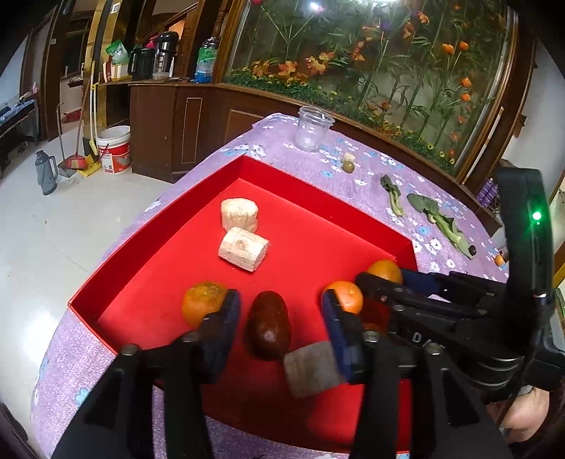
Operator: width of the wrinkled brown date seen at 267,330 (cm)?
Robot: 2.7 centimeters.
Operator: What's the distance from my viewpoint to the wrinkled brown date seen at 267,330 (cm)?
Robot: 11.6 centimeters.
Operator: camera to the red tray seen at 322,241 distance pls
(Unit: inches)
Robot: 9.1 inches.
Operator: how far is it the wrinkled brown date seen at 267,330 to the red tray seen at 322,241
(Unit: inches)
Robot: 5.3 inches.
